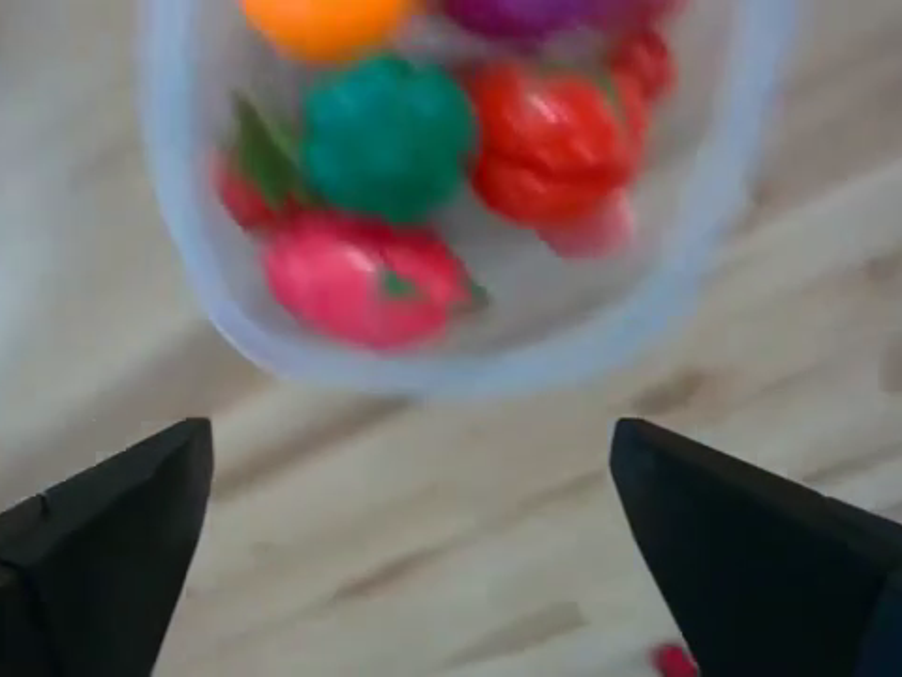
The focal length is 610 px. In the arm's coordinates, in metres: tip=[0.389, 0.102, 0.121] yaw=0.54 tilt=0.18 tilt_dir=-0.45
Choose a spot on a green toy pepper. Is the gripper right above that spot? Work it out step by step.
Green toy pepper: at (389, 115)
Going straight down, the gripper lands at: (378, 276)
Gap right in the picture ≈ 0.003 m
Gap up in the picture ≈ 0.046 m
Picture right, in the arm's axes = (cos(yaw), sin(yaw)) = (cos(0.54), sin(0.54)) = (0.858, 0.514)
Picture up, in the arm's axes = (-sin(yaw), cos(yaw)) = (-0.514, 0.858)
Move = gap right · picture right + gap up · picture up = 0.003 · (0.858, 0.514) + 0.046 · (-0.514, 0.858) = (-0.021, 0.041) m
New position = tip + move = (0.389, 0.102) + (-0.021, 0.041) = (0.368, 0.143) m
Length of the move = √((-0.021)² + 0.041²) = 0.046 m
Lined up (within 0.02 m)? 0.046 ≥ 0.02, so no
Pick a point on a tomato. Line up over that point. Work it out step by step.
Tomato: at (369, 281)
Going straight down, the gripper lands at: (378, 276)
Gap right in the picture ≈ -0.002 m
Gap up in the picture ≈ -0.002 m
Picture right, in the arm's axes = (cos(yaw), sin(yaw)) = (cos(0.54), sin(0.54)) = (0.858, 0.514)
Picture up, in the arm's axes = (-sin(yaw), cos(yaw)) = (-0.514, 0.858)
Move = gap right · picture right + gap up · picture up = -0.002 · (0.858, 0.514) + (-0.002) · (-0.514, 0.858) = (-0.001, -0.003) m
New position = tip + move = (0.389, 0.102) + (-0.001, -0.003) = (0.388, 0.099) m
Length of the move = √((-0.001)² + (-0.003)²) = 0.003 m
Lined up to begin with (within 0.02 m)? 0.003 < 0.02, so yes
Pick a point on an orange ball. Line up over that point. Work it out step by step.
Orange ball: at (326, 31)
Going straight down, the gripper lands at: (378, 276)
Gap right in the picture ≈ -0.012 m
Gap up in the picture ≈ 0.066 m
Picture right, in the arm's axes = (cos(yaw), sin(yaw)) = (cos(0.54), sin(0.54)) = (0.858, 0.514)
Picture up, in the arm's axes = (-sin(yaw), cos(yaw)) = (-0.514, 0.858)
Move = gap right · picture right + gap up · picture up = -0.012 · (0.858, 0.514) + 0.066 · (-0.514, 0.858) = (-0.044, 0.050) m
New position = tip + move = (0.389, 0.102) + (-0.044, 0.050) = (0.345, 0.152) m
Length of the move = √((-0.044)² + 0.050²) = 0.067 m
Lined up to begin with (within 0.02 m)? 0.067 ≥ 0.02, so no
